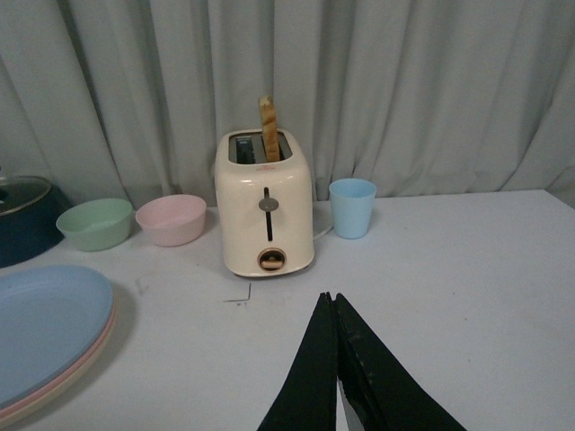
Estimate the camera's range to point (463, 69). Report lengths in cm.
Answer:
58.6 cm
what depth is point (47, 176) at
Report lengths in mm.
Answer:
649 mm
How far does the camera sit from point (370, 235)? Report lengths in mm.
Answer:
622 mm
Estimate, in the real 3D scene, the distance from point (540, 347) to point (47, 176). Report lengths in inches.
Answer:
31.6 in
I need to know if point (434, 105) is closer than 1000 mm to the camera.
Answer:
Yes
